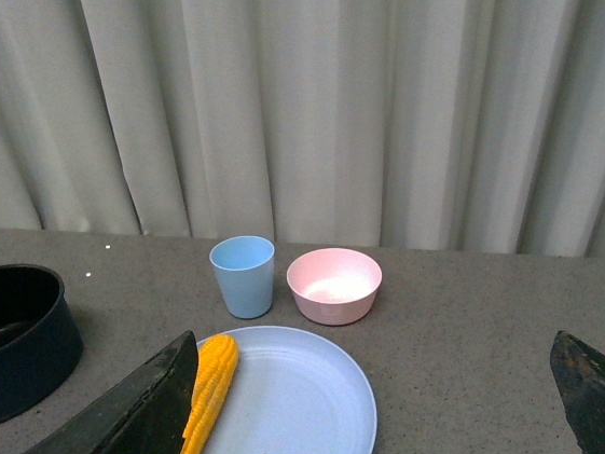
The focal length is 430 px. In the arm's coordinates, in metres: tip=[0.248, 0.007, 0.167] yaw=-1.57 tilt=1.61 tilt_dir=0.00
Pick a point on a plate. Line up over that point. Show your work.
Plate: pixel (292, 435)
Spot straight below the gripper: below the picture
Error right in the picture ≈ -0.050 m
Error up in the picture ≈ 0.187 m
Picture right, in the arm's axes = (cos(yaw), sin(yaw)) = (cos(-1.57), sin(-1.57)) = (0.001, -1.000)
Picture up, in the arm's axes = (-sin(yaw), cos(yaw)) = (1.000, 0.001)
Move = error right × picture right + error up × picture up = -0.050 × (0.001, -1.000) + 0.187 × (1.000, 0.001) = (0.187, 0.050) m
New position = tip + move = (0.248, 0.007) + (0.187, 0.050) = (0.435, 0.057) m
Distance to move = √(0.187² + 0.050²) = 0.194 m
Lined up already (within 0.02 m)? 0.194 ≥ 0.02, so no
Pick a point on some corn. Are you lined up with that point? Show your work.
Corn: pixel (218, 354)
Spot straight below the gripper: below the picture
Error right in the picture ≈ -0.126 m
Error up in the picture ≈ 0.248 m
Picture right, in the arm's axes = (cos(yaw), sin(yaw)) = (cos(-1.57), sin(-1.57)) = (0.001, -1.000)
Picture up, in the arm's axes = (-sin(yaw), cos(yaw)) = (1.000, 0.001)
Move = error right × picture right + error up × picture up = -0.126 × (0.001, -1.000) + 0.248 × (1.000, 0.001) = (0.248, 0.126) m
New position = tip + move = (0.248, 0.007) + (0.248, 0.126) = (0.496, 0.133) m
Distance to move = √(0.248² + 0.126²) = 0.278 m
Lined up (within 0.02 m)? 0.278 ≥ 0.02, so no
